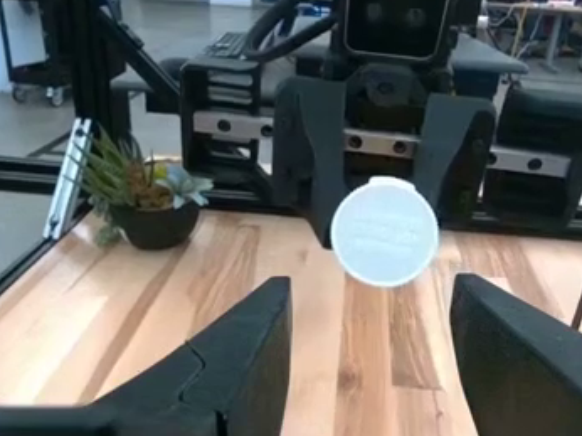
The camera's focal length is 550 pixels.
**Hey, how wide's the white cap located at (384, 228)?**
Maybe 2.6 cm.

